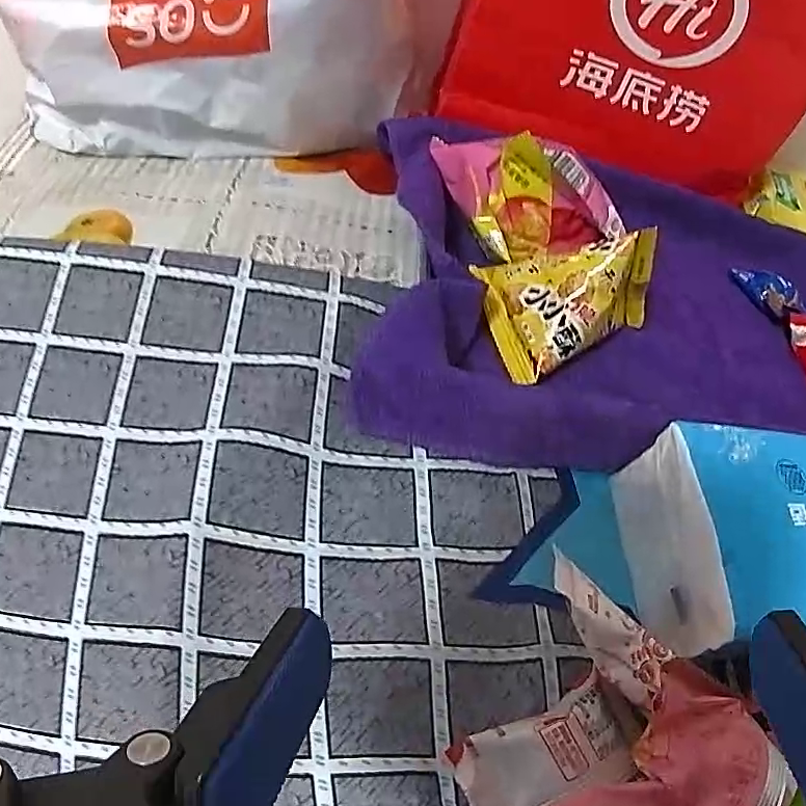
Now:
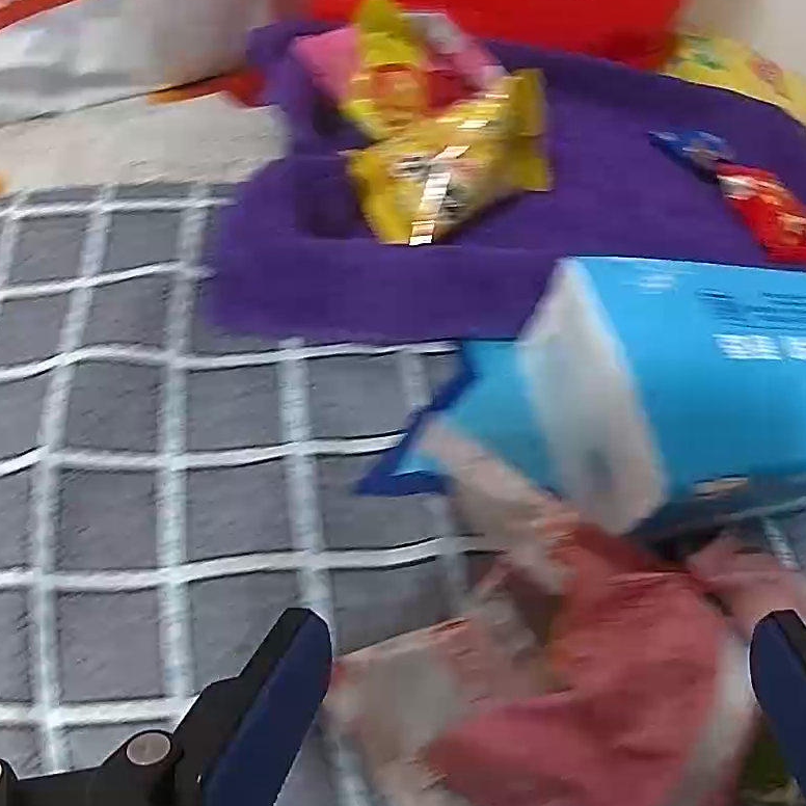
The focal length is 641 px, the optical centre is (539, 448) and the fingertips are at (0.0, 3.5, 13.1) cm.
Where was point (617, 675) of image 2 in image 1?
[688, 772]
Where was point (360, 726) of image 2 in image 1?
[472, 793]
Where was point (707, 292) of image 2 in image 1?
[780, 463]
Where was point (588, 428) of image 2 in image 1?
[672, 568]
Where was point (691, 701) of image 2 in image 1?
[741, 796]
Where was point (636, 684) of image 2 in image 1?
[702, 779]
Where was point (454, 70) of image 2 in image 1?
[578, 209]
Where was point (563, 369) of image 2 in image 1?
[655, 514]
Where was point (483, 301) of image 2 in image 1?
[589, 438]
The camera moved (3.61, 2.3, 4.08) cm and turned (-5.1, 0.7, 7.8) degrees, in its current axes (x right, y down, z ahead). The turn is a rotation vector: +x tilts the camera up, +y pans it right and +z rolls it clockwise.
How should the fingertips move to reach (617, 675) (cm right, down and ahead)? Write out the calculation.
In image 1: (688, 772)
Lens distortion: too large to triangulate
Depth ≈ 13.5 cm
Right of the camera ≈ 1.7 cm
Down from the camera ≈ 5.0 cm
From the fingertips = (right, down, depth) − fingertips = (1.7, 5.0, 13.5) − (0.0, 3.5, 13.1) = (1.7, 1.5, 0.4) cm
Would closing now pinch that exact spot? maybe
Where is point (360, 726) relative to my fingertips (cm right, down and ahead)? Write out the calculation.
In image 1: (472, 793)
Lens distortion: too large to triangulate
Depth ≈ 14.7 cm
Right of the camera ≈ -4.5 cm
Down from the camera ≈ 7.0 cm
From the fingertips = (right, down, depth) − fingertips = (-4.5, 7.0, 14.7) − (0.0, 3.5, 13.1) = (-4.5, 3.5, 1.6) cm
Would closing now pinch that exact spot? no
